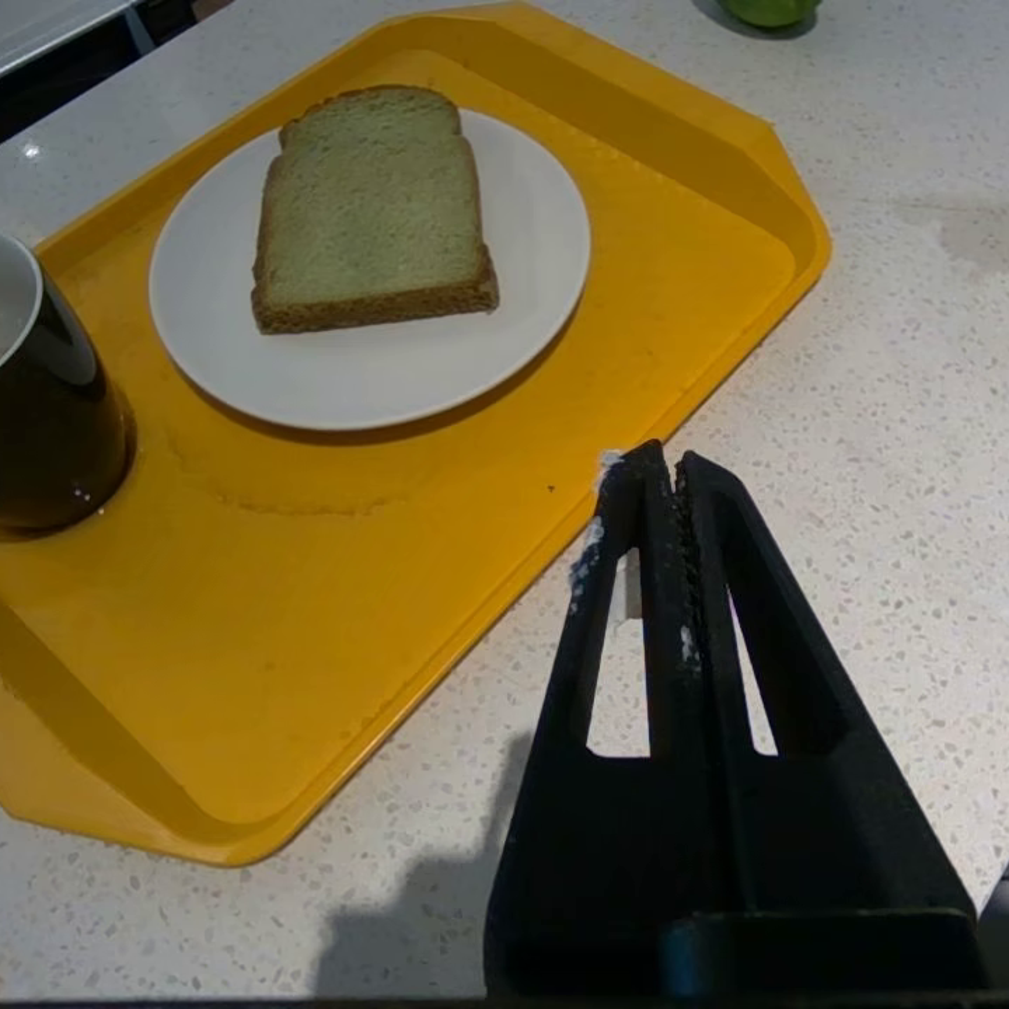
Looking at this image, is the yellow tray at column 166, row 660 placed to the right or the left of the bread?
left
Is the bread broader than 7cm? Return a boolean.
True
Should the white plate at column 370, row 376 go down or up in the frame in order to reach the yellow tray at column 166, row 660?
down
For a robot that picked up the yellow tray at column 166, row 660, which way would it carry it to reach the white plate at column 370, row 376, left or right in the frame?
right
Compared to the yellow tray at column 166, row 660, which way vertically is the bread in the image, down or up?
up
